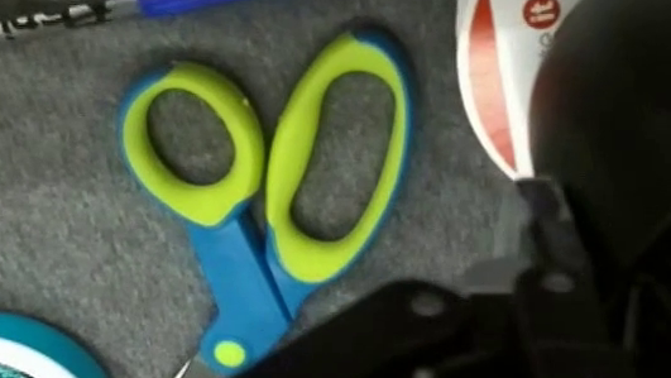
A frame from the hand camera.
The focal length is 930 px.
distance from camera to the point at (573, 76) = 185 millimetres
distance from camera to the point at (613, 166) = 149 millimetres
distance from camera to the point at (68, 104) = 289 millimetres
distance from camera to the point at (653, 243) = 133 millimetres
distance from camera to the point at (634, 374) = 98 millimetres
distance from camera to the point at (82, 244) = 315 millimetres
